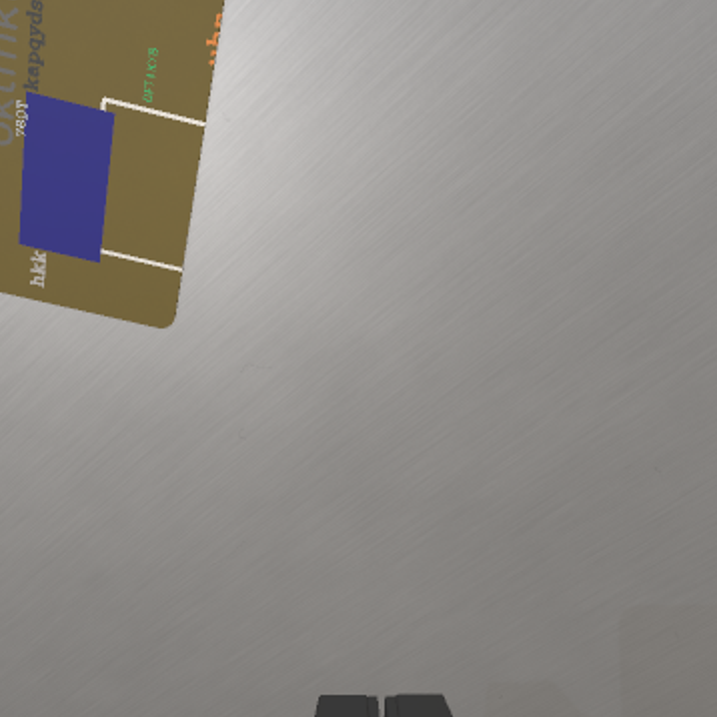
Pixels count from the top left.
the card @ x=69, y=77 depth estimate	5.6 inches.
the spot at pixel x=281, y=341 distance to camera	6.5 inches.
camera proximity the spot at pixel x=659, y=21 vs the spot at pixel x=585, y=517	The spot at pixel x=659, y=21.
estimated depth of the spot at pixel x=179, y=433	6.8 inches.
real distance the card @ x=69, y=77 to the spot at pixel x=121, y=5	0.6 inches.
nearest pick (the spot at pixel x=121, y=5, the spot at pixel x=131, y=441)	The spot at pixel x=121, y=5.
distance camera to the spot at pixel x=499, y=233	6.2 inches.
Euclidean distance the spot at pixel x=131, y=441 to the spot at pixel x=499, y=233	3.8 inches.
